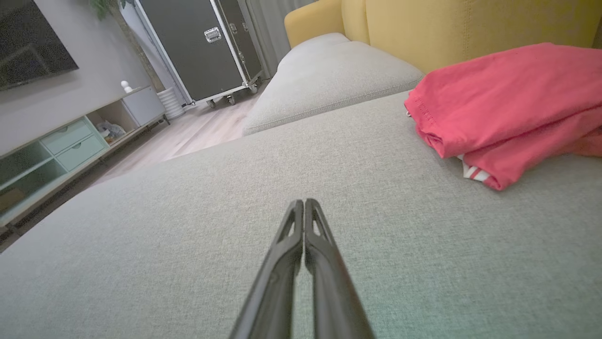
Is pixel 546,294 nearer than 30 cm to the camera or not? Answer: yes
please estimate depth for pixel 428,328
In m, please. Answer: 0.133 m
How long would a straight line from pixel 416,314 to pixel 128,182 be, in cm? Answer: 52.9 cm
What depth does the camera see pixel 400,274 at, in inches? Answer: 6.2 in
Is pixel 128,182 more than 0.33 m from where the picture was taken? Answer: yes
